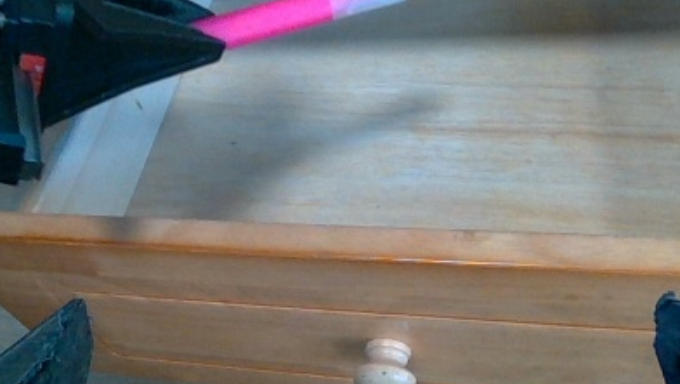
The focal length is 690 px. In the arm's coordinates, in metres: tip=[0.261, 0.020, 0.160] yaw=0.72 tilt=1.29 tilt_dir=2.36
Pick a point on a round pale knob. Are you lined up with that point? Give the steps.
Round pale knob: pixel (385, 379)
Spot straight below the gripper: below the image
Gap right in the image ≈ -0.012 m
Gap up in the image ≈ 0.071 m
Image right, in the arm's axes = (cos(yaw), sin(yaw)) = (cos(0.72), sin(0.72)) = (0.752, 0.659)
Image up, in the arm's axes = (-sin(yaw), cos(yaw)) = (-0.659, 0.752)
Move = gap right × image right + gap up × image up = -0.012 × (0.752, 0.659) + 0.071 × (-0.659, 0.752) = (-0.056, 0.045) m
Target = tip + move = (0.261, 0.020) + (-0.056, 0.045) = (0.205, 0.065) m
Distance to move = √((-0.056)² + 0.045²) = 0.072 m
Lined up (within 0.02 m)? 0.072 ≥ 0.02, so no
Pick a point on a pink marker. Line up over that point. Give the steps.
Pink marker: pixel (321, 6)
Spot straight below the gripper: below the image
Gap right in the image ≈ -0.020 m
Gap up in the image ≈ 0.204 m
Image right, in the arm's axes = (cos(yaw), sin(yaw)) = (cos(0.72), sin(0.72)) = (0.752, 0.659)
Image up, in the arm's axes = (-sin(yaw), cos(yaw)) = (-0.659, 0.752)
Move = gap right × image right + gap up × image up = -0.020 × (0.752, 0.659) + 0.204 × (-0.659, 0.752) = (-0.149, 0.140) m
Target = tip + move = (0.261, 0.020) + (-0.149, 0.140) = (0.112, 0.160) m
Distance to move = √((-0.149)² + 0.140²) = 0.204 m
Lined up to begin with (within 0.02 m)? 0.204 ≥ 0.02, so no
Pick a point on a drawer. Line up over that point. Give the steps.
Drawer: pixel (590, 124)
Spot straight below the gripper: below the image
Gap right in the image ≈ 0.106 m
Gap up in the image ≈ 0.225 m
Image right, in the arm's axes = (cos(yaw), sin(yaw)) = (cos(0.72), sin(0.72)) = (0.752, 0.659)
Image up, in the arm's axes = (-sin(yaw), cos(yaw)) = (-0.659, 0.752)
Move = gap right × image right + gap up × image up = 0.106 × (0.752, 0.659) + 0.225 × (-0.659, 0.752) = (-0.069, 0.239) m
Target = tip + move = (0.261, 0.020) + (-0.069, 0.239) = (0.192, 0.259) m
Distance to move = √((-0.069)² + 0.239²) = 0.249 m
Lined up to begin with (within 0.02 m)? 0.249 ≥ 0.02, so no
